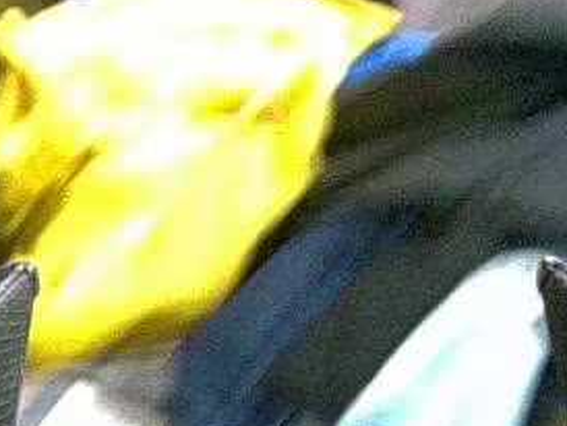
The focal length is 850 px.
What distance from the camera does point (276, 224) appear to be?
0.28 metres

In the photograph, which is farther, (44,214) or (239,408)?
(44,214)

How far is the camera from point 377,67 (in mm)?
418

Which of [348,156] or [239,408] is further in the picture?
[348,156]

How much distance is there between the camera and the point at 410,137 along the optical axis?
265mm

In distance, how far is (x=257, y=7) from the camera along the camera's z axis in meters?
0.41

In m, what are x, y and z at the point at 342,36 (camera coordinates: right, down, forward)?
(0.028, -0.086, 0.420)

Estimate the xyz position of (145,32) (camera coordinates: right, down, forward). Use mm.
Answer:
(-61, -80, 374)

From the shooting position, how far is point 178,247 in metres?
0.29

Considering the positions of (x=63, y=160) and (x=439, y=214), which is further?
(x=63, y=160)

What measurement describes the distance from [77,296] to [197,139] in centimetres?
7.4

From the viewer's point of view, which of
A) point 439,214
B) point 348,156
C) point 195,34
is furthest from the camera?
point 195,34

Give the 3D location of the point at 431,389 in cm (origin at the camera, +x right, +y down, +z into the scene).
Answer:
(3.2, 4.0, 19.8)

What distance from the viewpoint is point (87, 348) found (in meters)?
0.30

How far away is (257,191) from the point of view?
0.921 feet

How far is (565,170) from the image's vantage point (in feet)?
0.69

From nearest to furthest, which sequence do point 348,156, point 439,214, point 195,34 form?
point 439,214
point 348,156
point 195,34

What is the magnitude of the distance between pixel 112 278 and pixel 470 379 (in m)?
0.15

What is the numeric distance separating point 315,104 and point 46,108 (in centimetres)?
9.9

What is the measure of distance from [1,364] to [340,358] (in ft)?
0.44

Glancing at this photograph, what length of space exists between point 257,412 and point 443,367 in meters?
0.05

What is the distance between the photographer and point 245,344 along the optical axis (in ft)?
0.79

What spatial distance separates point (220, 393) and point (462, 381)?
2.76 inches
